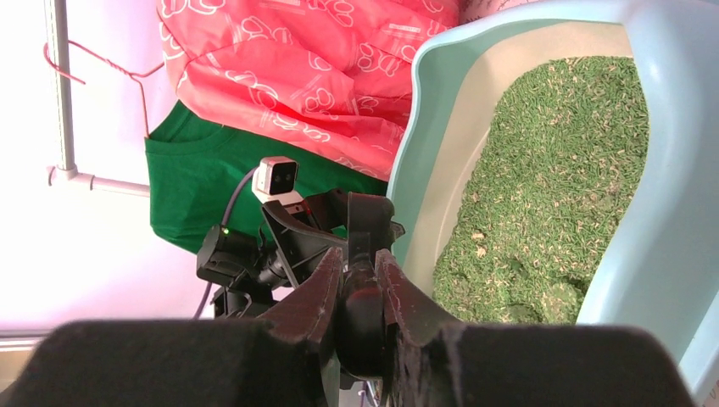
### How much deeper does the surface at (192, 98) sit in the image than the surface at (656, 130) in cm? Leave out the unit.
22

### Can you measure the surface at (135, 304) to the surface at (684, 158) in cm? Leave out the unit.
95

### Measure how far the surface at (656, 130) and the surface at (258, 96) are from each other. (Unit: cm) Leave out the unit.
38

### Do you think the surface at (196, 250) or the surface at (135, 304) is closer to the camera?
surface at (196, 250)

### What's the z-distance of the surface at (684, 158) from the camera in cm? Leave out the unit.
18

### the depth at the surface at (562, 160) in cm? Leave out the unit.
39

